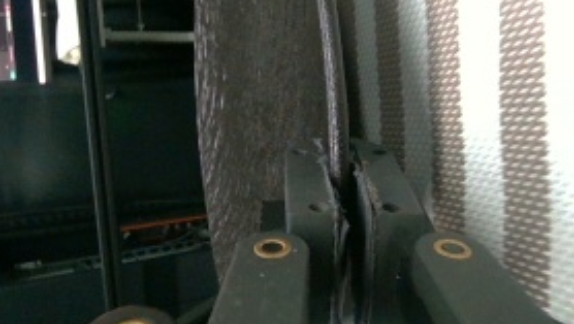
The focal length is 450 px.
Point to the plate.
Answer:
[261,87]

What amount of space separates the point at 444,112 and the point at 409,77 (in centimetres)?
1.7

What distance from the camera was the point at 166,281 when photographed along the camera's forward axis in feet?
3.586

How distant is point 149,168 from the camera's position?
1318 mm

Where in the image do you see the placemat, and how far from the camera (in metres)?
[519,108], 0.094 metres

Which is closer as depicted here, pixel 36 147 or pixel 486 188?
pixel 486 188

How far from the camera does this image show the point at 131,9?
1570 mm

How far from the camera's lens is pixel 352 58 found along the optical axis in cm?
15.2

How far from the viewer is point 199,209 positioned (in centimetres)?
146.1

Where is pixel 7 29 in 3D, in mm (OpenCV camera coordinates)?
(-781, -370, 1248)

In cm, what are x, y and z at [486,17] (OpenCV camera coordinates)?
(4.5, -3.3, 9.9)

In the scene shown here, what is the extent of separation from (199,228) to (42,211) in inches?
18.35

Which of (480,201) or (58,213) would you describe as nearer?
(480,201)

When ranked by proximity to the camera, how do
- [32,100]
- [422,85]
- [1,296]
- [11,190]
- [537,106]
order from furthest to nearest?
[11,190] → [32,100] → [1,296] → [422,85] → [537,106]

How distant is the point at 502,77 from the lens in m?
0.097

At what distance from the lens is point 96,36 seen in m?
0.915

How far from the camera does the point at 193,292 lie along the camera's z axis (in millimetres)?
1120

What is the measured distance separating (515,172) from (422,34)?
4.5cm

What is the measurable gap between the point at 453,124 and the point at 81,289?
1.098 metres
